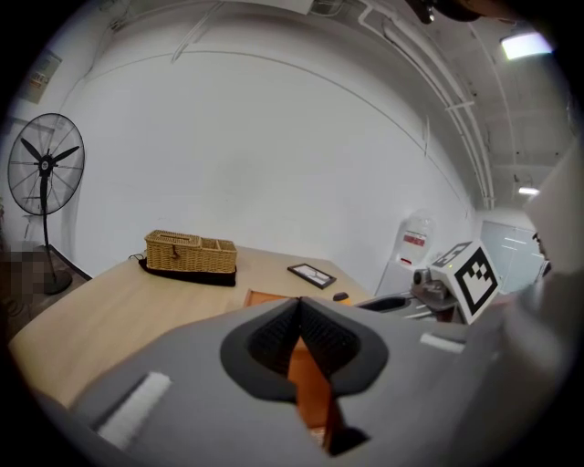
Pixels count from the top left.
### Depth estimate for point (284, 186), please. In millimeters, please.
799

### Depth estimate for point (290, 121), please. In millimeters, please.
730

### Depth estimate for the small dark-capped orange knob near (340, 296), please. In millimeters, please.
155

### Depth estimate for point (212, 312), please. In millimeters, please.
272

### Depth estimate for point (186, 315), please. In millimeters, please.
233

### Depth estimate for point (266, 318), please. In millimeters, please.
69

